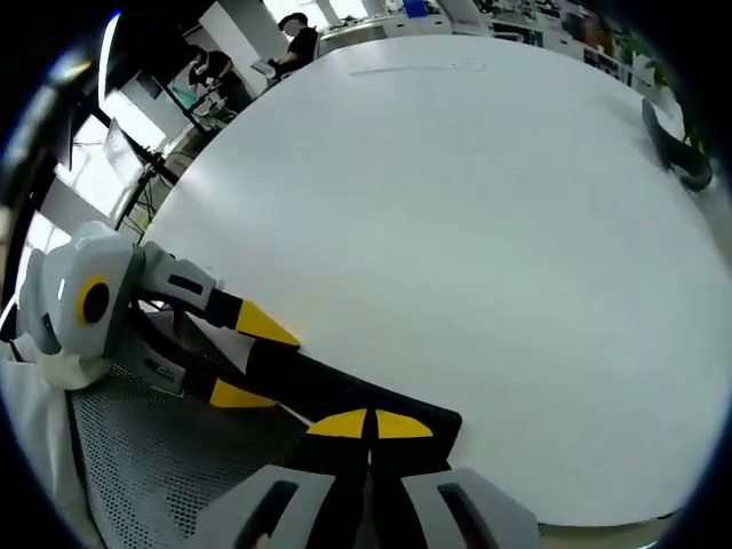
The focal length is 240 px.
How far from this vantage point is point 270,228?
0.752ft

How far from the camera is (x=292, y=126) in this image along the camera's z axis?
0.33m

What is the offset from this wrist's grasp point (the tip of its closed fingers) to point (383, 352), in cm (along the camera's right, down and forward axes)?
(-0.2, -1.8, 2.2)

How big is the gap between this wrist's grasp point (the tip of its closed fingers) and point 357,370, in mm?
30

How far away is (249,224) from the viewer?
0.25m

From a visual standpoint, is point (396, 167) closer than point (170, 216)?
Yes

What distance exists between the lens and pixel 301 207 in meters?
0.23

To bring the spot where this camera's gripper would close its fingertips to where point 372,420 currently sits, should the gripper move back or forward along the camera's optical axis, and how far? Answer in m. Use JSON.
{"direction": "back", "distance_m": 0.034}

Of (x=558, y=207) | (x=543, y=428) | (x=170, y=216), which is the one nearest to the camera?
(x=543, y=428)

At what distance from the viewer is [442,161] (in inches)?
7.56

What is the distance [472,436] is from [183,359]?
18.2cm

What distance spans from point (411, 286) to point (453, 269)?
0.03m

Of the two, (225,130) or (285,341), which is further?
(225,130)

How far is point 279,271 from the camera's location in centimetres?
20.2

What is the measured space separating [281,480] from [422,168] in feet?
0.77

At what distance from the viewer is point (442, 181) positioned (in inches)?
7.23

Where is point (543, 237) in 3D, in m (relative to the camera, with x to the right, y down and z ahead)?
(0.129, -0.042, 0.139)

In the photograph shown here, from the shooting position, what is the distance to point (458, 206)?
170mm

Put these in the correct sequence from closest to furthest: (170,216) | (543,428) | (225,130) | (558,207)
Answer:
(543,428) < (558,207) < (170,216) < (225,130)

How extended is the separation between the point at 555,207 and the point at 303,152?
0.963 ft

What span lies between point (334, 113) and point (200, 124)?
2006mm

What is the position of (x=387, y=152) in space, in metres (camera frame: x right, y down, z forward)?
(0.019, -0.147, 0.218)

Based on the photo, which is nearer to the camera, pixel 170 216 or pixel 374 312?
pixel 374 312

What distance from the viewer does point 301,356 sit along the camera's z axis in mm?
156

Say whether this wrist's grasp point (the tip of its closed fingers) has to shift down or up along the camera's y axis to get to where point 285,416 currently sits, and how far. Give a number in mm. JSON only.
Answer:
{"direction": "down", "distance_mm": 31}

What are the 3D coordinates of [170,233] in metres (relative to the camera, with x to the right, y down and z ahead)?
(-0.393, -0.121, 0.350)

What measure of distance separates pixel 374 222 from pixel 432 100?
0.756 feet
